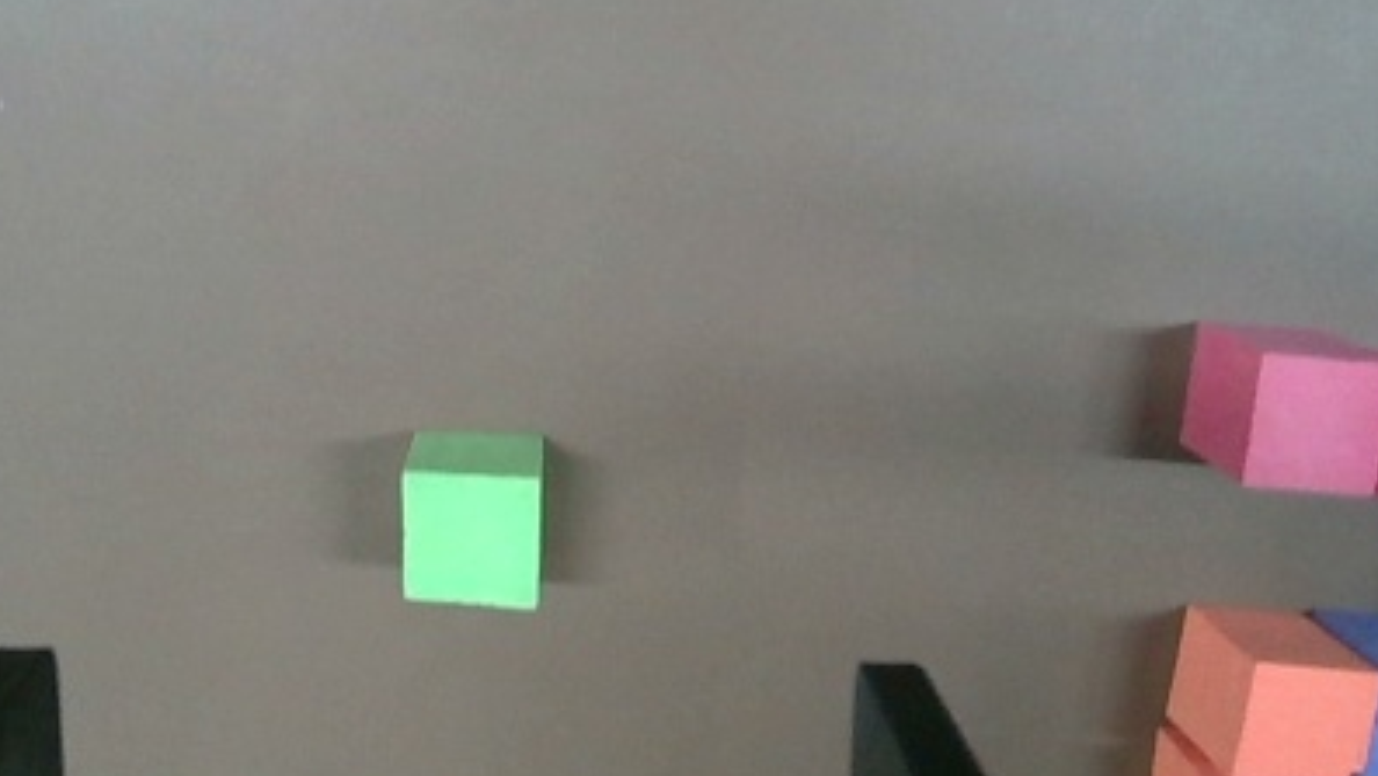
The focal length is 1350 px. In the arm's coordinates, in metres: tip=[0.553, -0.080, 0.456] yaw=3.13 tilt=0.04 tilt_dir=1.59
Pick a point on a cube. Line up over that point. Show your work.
Cube: at (468, 485)
Spot straight below the gripper: (521, 234)
Offset right in the picture: about -0.024 m
Offset up in the picture: about -0.100 m
Picture right, in the arm's axes = (cos(yaw), sin(yaw)) = (cos(3.13), sin(3.13)) = (-1.000, 0.012)
Picture up, in the arm's axes = (-sin(yaw), cos(yaw)) = (-0.012, -1.000)
Move = offset right * picture right + offset up * picture up = -0.024 * (-1.000, 0.012) + (-0.100) * (-0.012, -1.000) = (0.025, 0.100) m
Target = tip + move = (0.553, -0.080) + (0.025, 0.100) = (0.578, 0.020) m
Distance to move = sqrt(0.025^2 + 0.100^2) = 0.103 m
Already lined up (within 0.02 m)? 0.103 >= 0.02, so no
